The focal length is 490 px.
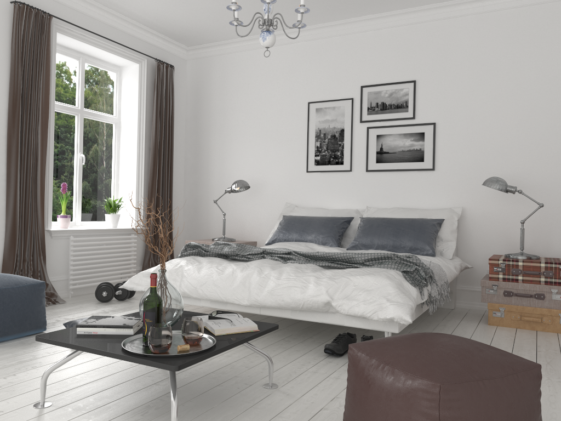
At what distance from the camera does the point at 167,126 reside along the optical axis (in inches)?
235

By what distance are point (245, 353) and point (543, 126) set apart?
344 cm

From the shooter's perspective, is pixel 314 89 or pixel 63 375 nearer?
pixel 63 375

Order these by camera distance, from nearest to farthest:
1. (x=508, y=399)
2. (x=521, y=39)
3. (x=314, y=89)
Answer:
1. (x=508, y=399)
2. (x=521, y=39)
3. (x=314, y=89)

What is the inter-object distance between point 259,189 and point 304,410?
3.91 m

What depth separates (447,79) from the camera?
16.1 ft

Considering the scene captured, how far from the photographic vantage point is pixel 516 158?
15.1ft

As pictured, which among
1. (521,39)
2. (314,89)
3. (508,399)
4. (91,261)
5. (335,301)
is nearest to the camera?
(508,399)

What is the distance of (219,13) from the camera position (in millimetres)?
5242

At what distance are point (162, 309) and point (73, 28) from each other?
12.9 feet

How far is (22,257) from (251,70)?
10.9ft

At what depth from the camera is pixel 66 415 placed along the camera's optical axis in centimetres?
208

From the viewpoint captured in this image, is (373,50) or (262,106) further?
(262,106)

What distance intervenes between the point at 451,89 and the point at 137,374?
3965 millimetres

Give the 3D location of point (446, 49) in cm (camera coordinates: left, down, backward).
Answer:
(-168, -163, -491)

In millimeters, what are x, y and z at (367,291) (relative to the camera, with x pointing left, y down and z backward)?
(-514, 478, -2877)

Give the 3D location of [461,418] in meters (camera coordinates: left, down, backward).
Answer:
(-0.57, 0.65, -1.53)

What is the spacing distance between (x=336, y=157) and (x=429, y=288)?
2.52m

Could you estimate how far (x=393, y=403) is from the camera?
64.5 inches

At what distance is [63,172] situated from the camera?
5.23m

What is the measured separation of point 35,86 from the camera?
4.45 metres

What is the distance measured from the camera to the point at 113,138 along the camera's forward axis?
5.84 m

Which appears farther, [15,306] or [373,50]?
[373,50]
